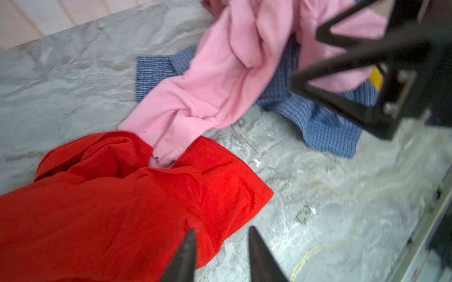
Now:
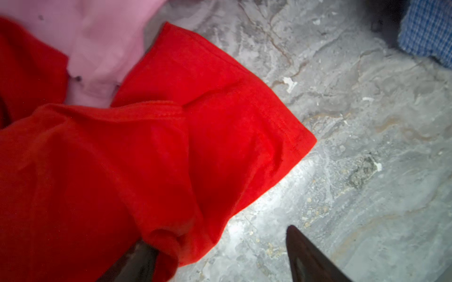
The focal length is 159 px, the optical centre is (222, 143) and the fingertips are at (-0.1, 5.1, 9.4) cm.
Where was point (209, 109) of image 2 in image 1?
[215, 174]
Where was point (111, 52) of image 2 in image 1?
[177, 148]
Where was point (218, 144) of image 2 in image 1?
[220, 192]
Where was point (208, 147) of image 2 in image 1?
[215, 194]
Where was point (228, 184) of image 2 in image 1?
[225, 215]
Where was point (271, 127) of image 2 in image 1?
[248, 184]
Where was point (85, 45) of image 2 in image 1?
[163, 144]
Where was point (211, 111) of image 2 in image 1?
[216, 175]
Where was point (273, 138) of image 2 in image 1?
[249, 190]
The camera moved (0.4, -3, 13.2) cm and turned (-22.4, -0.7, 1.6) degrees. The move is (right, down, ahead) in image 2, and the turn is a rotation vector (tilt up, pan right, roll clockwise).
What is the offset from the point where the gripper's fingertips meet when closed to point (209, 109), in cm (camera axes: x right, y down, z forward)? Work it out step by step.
Match in image 1: (215, 174)
Lens distortion: small
Corrected for the turn = (215, 174) rotated by (22.4, 0.7, -1.6) degrees = (217, 111)
Parallax in x = 217 - 209 = 8 px, too small to triangulate
Depth by eye ≈ 13.2 cm
Right of the camera = (x - centre x) × depth / focal length = (209 - 222) × 13.2 / 159 = -1.1 cm
Down from the camera = (y - centre y) × depth / focal length = (109 - 143) × 13.2 / 159 = -2.8 cm
From the fingertips = (right, down, depth) - fingertips = (-1.1, -2.8, 13.2) - (-0.1, 5.1, 9.4) = (-1.0, -7.9, 3.8) cm
Is that point where the fingertips would close? no
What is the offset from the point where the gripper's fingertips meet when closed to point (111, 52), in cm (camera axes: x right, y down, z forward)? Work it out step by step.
Match in image 1: (177, 148)
Lens distortion: small
Corrected for the turn = (177, 148) rotated by (22.4, 0.7, -1.6) degrees = (175, 85)
Parallax in x = 175 - 111 = 64 px
Pixels from centre = 175 - 222 = -47 px
Depth = (focal length × move right - pixels from centre × move ahead) / parallax = (159 × 0.4 - (-47) × 13.2) / 64 = (63.6 - (-620.4)) / 64 = 684 / 64 = 10.7 cm
Right of the camera ≈ -7.5 cm
Down from the camera ≈ -5.8 cm
From the fingertips = (right, down, depth) - fingertips = (-7.5, -5.8, 10.7) - (-0.1, 5.1, 9.4) = (-7.4, -10.9, 1.3) cm
Is that point where the fingertips would close? no
